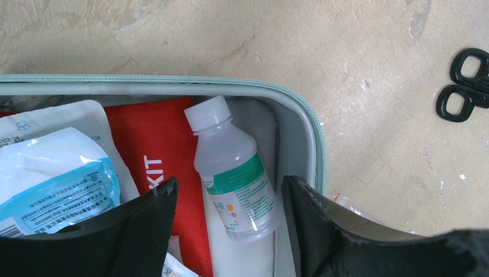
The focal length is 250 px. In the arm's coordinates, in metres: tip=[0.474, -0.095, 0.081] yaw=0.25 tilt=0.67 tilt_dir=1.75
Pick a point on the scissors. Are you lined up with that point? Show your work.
Scissors: pixel (471, 88)
Spot straight below the gripper: (235, 177)
Offset right in the picture ≈ 0.206 m
Offset up in the picture ≈ 0.061 m
Picture right, in the arm's axes = (cos(yaw), sin(yaw)) = (cos(0.25), sin(0.25)) = (0.969, 0.247)
Picture up, in the arm's axes = (-sin(yaw), cos(yaw)) = (-0.247, 0.969)
Move = offset right · picture right + offset up · picture up = 0.206 · (0.969, 0.247) + 0.061 · (-0.247, 0.969) = (0.185, 0.110) m
Goal = tip + move = (0.474, -0.095) + (0.185, 0.110) = (0.659, 0.015) m
Length of the move = √(0.185² + 0.110²) = 0.215 m
Lined up (within 0.02 m)? 0.215 ≥ 0.02, so no
